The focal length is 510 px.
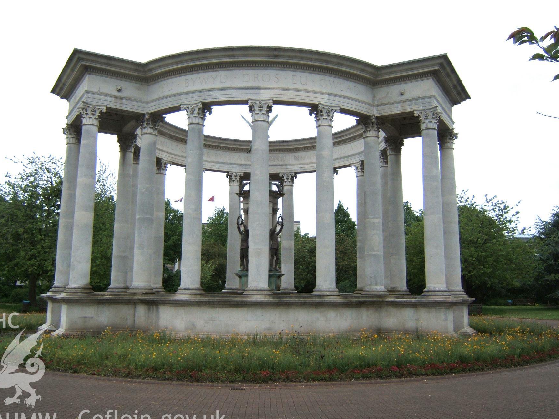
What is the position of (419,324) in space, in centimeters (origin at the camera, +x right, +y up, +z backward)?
(927, -761, -3410)

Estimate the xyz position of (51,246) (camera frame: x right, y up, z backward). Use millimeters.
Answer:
(-28721, -4627, -63864)

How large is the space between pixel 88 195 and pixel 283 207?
20.5 meters

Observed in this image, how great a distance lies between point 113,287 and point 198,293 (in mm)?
10270

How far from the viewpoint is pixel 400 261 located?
137 feet

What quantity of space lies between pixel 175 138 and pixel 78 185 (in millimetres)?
13280

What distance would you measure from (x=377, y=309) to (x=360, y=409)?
19.1m

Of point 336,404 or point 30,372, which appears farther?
point 30,372

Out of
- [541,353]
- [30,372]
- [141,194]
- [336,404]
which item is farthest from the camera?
[141,194]

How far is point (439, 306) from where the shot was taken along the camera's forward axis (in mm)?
33573

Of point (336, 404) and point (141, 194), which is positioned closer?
point (336, 404)

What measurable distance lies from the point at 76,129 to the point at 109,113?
2.94 m

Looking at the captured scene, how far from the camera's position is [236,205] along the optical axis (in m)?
51.7

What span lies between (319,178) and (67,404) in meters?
22.2

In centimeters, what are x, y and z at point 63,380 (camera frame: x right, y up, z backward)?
(-921, -729, -2165)

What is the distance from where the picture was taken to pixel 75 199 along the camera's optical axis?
3798cm

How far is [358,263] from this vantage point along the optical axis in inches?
1594

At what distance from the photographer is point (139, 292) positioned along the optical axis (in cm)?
3568

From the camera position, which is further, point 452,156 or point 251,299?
point 452,156

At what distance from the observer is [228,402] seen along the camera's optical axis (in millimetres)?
17903

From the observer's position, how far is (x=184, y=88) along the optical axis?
1434 inches

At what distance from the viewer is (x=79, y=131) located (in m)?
40.7

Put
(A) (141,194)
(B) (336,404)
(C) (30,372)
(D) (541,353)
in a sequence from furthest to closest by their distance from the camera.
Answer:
(A) (141,194) > (D) (541,353) > (C) (30,372) > (B) (336,404)
